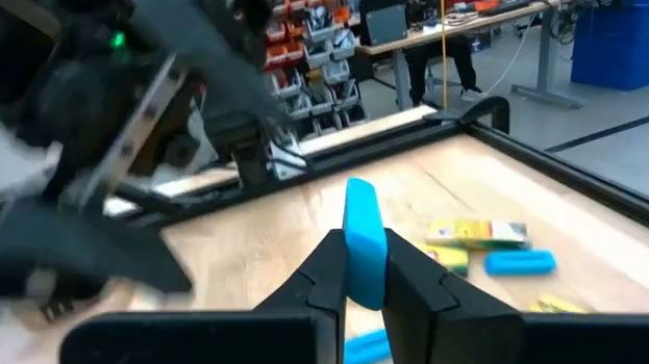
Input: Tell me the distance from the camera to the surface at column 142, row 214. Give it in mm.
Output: Roughly 543 mm.
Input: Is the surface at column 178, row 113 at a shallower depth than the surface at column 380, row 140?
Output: yep
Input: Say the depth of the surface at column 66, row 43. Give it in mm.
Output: Roughly 136 mm.
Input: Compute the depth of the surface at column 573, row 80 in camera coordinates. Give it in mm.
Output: About 2830 mm from the camera.
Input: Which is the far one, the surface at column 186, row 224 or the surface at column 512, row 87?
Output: The surface at column 512, row 87 is the more distant one.
